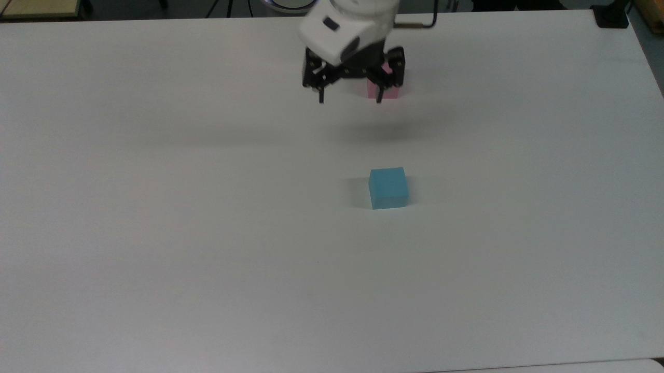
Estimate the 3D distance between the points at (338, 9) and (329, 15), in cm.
1.2
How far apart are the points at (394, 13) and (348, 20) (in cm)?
6.0
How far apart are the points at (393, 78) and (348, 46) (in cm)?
16.1
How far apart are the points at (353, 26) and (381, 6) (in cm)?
3.8
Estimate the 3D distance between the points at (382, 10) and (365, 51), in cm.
7.2
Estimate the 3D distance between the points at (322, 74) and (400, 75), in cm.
11.7
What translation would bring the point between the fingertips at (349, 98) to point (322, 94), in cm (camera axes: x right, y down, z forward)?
-4.3, -0.1, -3.0
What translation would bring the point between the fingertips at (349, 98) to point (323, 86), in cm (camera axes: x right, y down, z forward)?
-4.1, -0.9, -4.9
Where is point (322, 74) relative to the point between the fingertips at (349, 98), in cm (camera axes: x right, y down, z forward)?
-4.2, -2.8, -4.4
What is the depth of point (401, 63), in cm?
65.4
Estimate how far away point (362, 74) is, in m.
0.661
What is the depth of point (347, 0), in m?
0.522
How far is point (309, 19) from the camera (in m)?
0.546
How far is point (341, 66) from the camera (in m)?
0.656
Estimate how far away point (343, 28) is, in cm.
53.6
